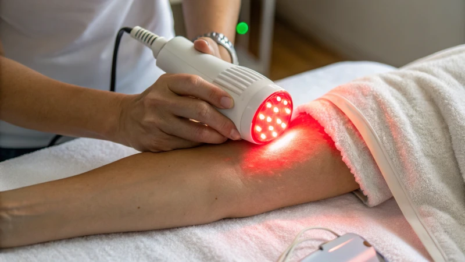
the red led light panel distance from lens:
75.8 centimeters
the white handheld device camera depth:
74.5 centimeters
depth at the wristwatch:
90.8 centimeters
the surface at <232, 183> to the white handheld device at pixel <235, 80> dist:
11.7 centimeters
the surface at <433, 141> depth value:
76.6 centimeters
straight-line distance the red led light panel at pixel <272, 117> to the wristwatch at pixel <222, 43>:
19.2 centimeters
